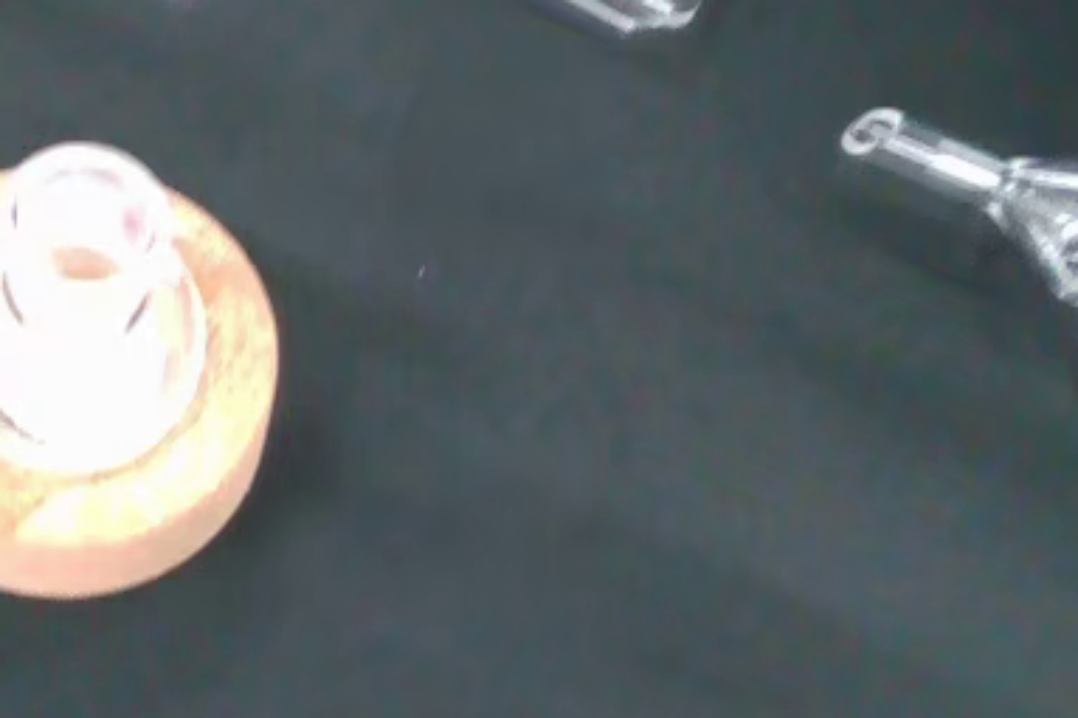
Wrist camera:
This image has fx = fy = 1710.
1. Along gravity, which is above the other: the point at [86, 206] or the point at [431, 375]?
point at [86, 206]
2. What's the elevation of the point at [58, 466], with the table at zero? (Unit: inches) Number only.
1.1
